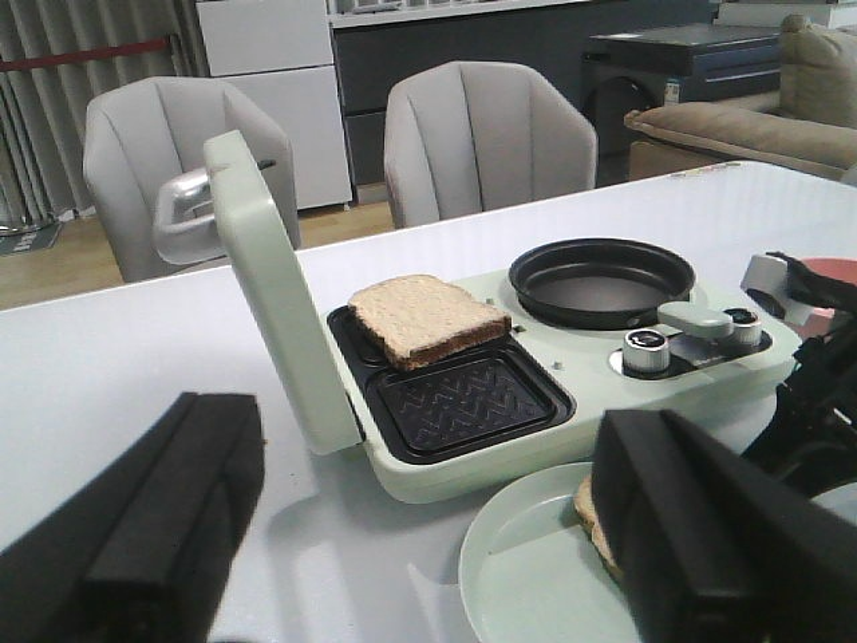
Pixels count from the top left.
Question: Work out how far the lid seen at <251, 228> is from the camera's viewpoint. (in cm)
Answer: Approx. 32.6 cm

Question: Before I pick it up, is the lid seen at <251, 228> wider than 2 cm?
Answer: Yes

